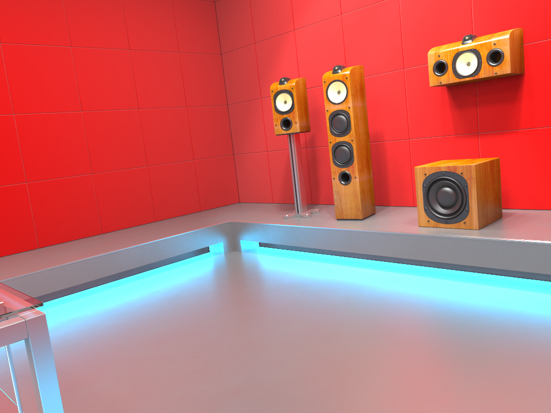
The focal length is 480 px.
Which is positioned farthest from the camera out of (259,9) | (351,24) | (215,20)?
(215,20)

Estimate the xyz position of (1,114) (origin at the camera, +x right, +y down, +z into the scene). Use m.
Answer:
(-1.95, -0.66, 3.39)

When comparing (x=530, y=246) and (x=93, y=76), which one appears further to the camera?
(x=93, y=76)

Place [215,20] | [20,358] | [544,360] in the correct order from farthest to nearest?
[215,20], [20,358], [544,360]

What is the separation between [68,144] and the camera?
372 cm

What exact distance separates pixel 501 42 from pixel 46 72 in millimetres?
3142

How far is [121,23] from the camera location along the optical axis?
4009mm

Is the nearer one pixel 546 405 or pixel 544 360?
pixel 546 405

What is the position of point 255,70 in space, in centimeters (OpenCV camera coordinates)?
(-19, -127, 446)

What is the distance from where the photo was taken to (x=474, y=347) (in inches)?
71.3

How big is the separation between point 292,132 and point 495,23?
1.48 meters

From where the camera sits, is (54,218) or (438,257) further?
(54,218)

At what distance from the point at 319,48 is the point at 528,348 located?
2857 mm

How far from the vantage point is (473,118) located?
10.2 feet

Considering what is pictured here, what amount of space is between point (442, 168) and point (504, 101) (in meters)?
0.71

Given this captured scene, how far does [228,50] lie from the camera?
4667 millimetres

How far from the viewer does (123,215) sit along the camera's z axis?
13.3 ft

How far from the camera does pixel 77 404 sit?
1729 mm

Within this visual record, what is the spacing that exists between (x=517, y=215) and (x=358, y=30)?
1779 mm

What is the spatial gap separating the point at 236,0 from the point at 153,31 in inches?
33.2

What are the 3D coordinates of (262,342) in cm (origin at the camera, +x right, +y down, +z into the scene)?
(-6, 59, 207)

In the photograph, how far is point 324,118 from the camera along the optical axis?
3982mm

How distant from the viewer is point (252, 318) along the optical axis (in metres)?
2.37
